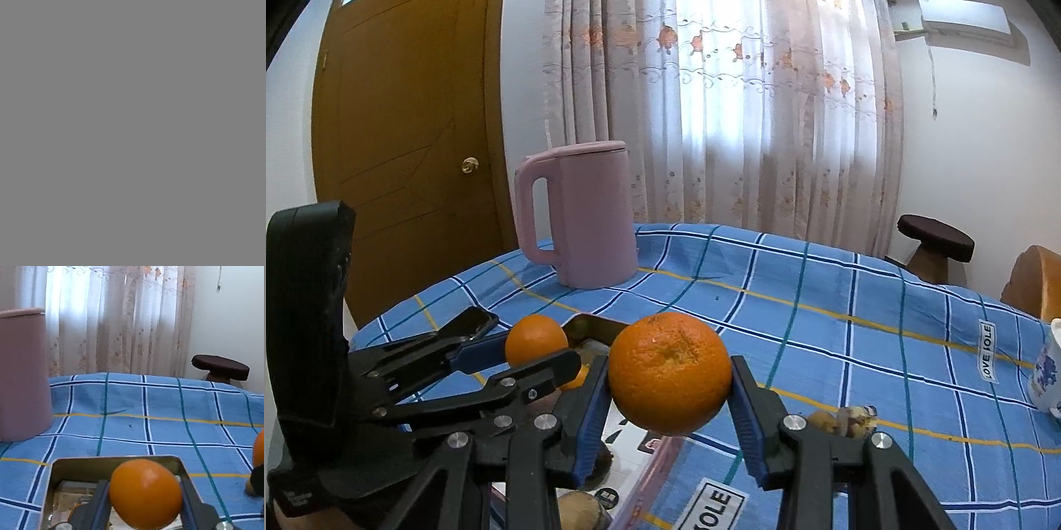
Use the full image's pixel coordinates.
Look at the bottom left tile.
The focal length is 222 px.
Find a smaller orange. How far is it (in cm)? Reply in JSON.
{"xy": [145, 494], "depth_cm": 9.7}
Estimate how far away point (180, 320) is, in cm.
216.6
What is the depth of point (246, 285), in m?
1.931
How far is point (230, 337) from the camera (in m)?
2.295
